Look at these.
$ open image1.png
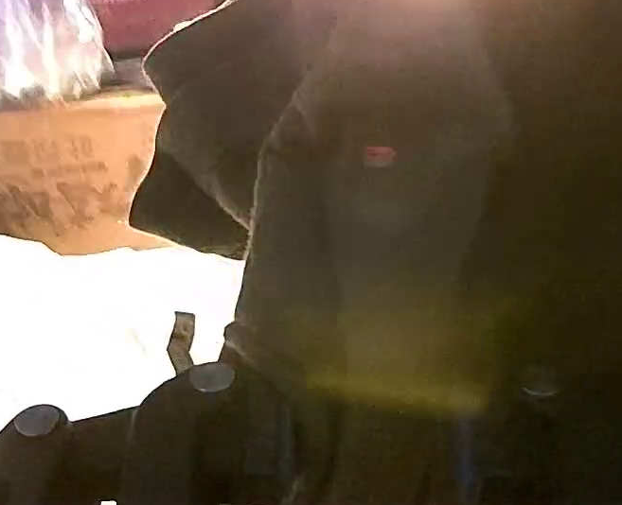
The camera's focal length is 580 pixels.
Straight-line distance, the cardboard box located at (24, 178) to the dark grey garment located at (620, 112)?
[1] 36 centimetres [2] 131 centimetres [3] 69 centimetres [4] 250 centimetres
1
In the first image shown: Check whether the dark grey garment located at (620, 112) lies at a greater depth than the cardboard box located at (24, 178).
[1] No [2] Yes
1
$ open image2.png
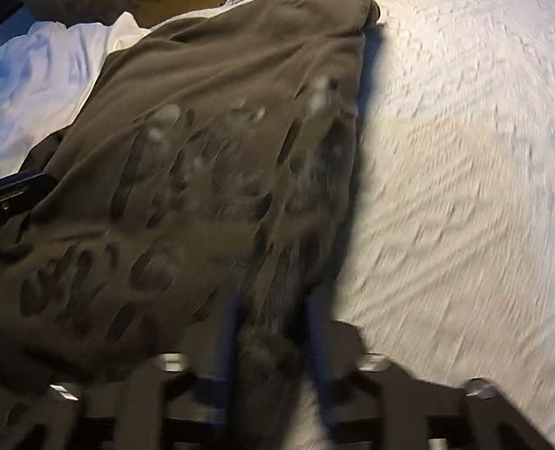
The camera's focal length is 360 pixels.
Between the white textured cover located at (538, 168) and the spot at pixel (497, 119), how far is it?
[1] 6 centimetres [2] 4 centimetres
2
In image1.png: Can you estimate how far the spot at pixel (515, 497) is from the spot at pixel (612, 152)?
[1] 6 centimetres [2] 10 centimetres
1
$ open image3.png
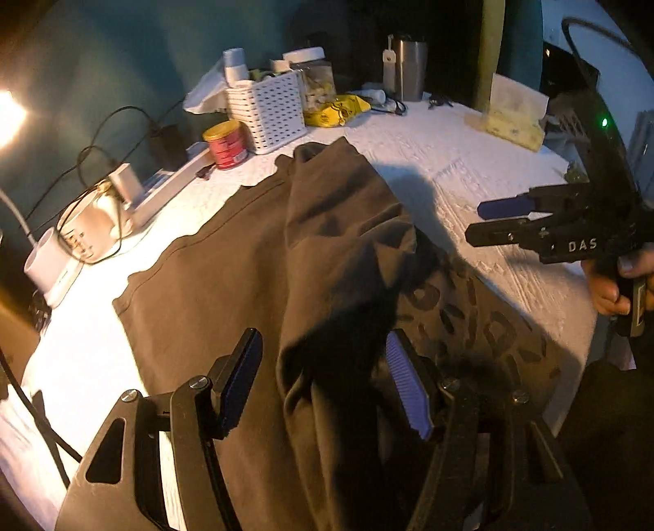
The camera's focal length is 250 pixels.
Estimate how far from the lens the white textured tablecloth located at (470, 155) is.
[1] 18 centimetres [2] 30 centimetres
2
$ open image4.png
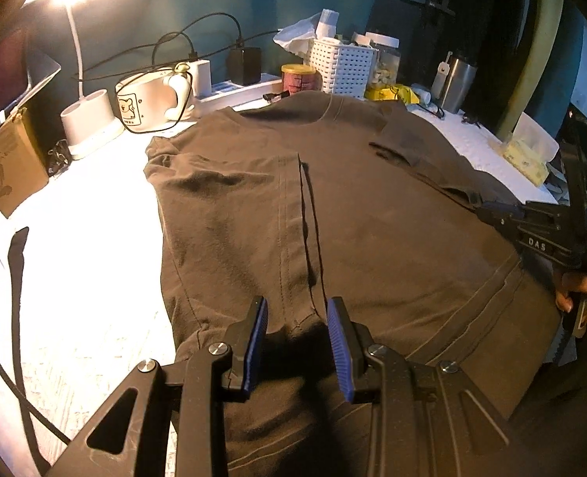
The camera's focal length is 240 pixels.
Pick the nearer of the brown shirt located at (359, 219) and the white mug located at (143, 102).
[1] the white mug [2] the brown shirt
2
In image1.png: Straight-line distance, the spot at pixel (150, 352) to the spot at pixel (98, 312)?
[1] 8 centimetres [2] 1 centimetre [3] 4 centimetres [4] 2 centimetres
3
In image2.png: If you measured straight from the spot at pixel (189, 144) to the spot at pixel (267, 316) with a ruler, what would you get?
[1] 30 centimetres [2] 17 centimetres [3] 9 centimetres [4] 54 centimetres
3
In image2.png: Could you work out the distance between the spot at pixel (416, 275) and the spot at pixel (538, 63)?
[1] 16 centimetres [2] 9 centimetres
1
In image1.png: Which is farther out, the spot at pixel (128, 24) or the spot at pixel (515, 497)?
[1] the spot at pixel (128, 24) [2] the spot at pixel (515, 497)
1
